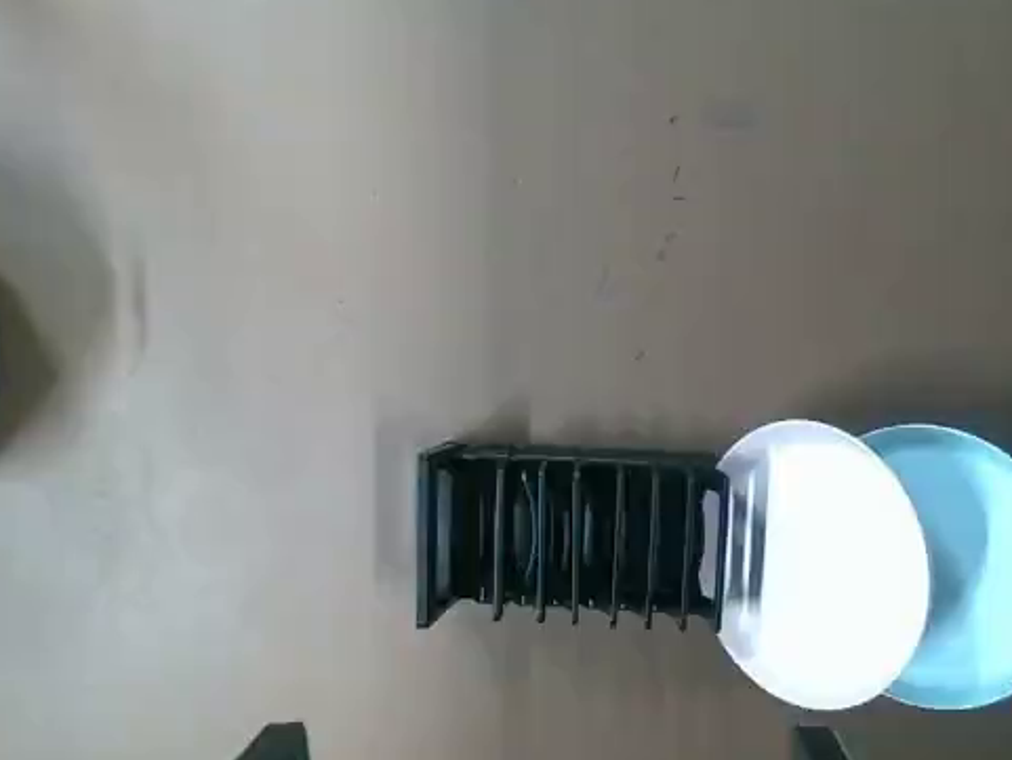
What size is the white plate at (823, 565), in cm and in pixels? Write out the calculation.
Actual size ~ 17.9 cm
Edges: (824, 426), (824, 708)
Apparent size = 708 - 426 = 282 px
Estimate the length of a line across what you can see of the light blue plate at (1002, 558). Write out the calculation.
Actual size ~ 17.2 cm
Edges: (962, 432), (989, 704)
Apparent size = sqrt((989 - 962)**2 + (704 - 432)**2) = 273 px
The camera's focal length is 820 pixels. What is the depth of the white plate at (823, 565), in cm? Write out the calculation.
Depth = focal length * actual size / apparent size = 820 * 17.9 / 282 = 52.0 cm
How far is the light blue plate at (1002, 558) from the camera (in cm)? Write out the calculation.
Depth = focal length * actual size / apparent size = 820 * 17.2 / 273 = 51.7 cm
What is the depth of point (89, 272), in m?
0.616
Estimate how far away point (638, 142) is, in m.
0.586
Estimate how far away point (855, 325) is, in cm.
59.1
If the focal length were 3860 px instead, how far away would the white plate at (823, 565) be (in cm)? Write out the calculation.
Depth = focal length * actual size / apparent size = 3860 * 17.9 / 282 = 245.0 cm
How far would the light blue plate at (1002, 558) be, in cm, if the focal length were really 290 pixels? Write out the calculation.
Depth = focal length * actual size / apparent size = 290 * 17.2 / 273 = 18.3 cm
